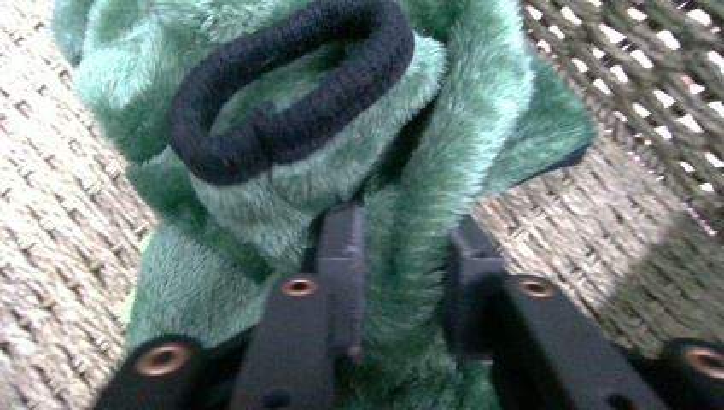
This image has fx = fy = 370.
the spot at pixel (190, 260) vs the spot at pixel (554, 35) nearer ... The spot at pixel (190, 260)
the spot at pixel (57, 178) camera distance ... 15.0 cm
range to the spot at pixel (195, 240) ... 10.7 cm
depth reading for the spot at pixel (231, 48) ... 8.8 cm
